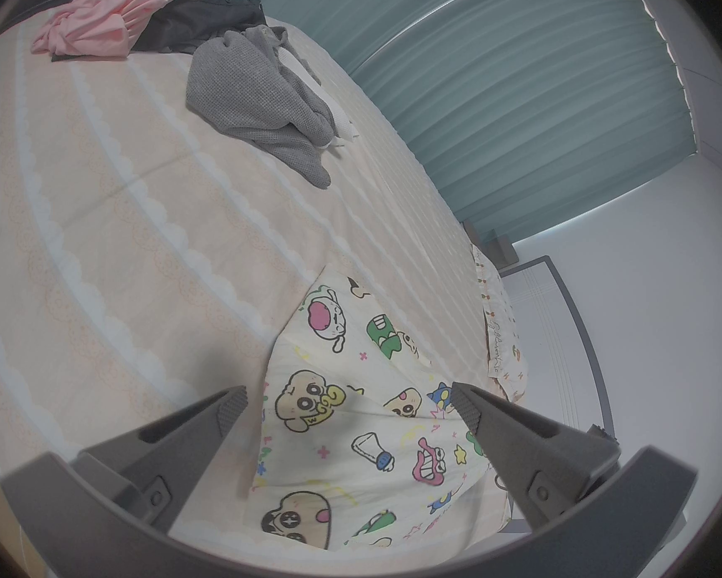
How far away from the viewer does the point at (540, 347) sit?
(a) 198.8 cm (b) 91.3 cm
Answer: (b) 91.3 cm
I'm trying to figure out how much farther back the point at (437, 169) is than the point at (340, 297). Any idea?
(a) 53.0 cm (b) 222.9 cm (c) 108.7 cm
Answer: (c) 108.7 cm
So which is further, the point at (522, 182) or the point at (335, 155)?
(a) the point at (522, 182) (b) the point at (335, 155)
Answer: (a) the point at (522, 182)
which is deeper the point at (330, 178) or the point at (428, 309)
(a) the point at (330, 178) (b) the point at (428, 309)
Answer: (b) the point at (428, 309)
Report the point-to-point distance between the point at (522, 182) and the point at (437, 169).
(a) 37.5 cm (b) 63.0 cm
Answer: (b) 63.0 cm
